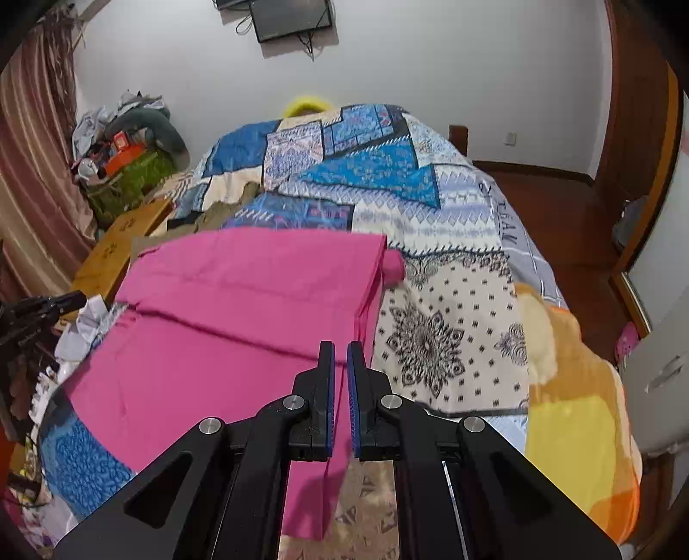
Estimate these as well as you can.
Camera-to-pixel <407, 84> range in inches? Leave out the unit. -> 44.6
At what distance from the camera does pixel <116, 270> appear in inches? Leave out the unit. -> 22.2
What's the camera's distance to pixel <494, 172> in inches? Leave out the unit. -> 57.7
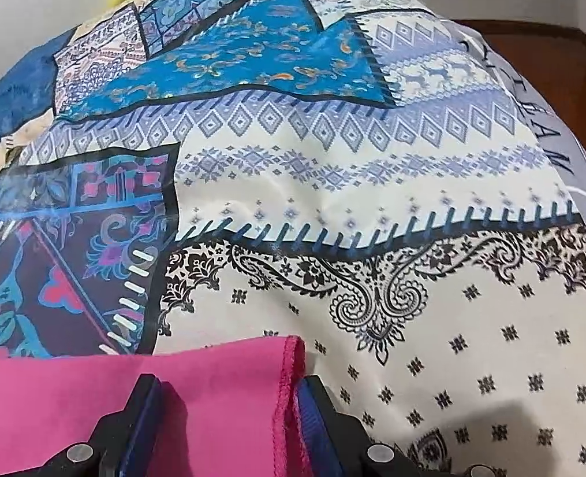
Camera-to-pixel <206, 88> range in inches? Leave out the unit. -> 8.8
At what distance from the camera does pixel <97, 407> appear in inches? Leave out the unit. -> 3.6
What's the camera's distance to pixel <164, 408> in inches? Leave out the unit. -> 3.7
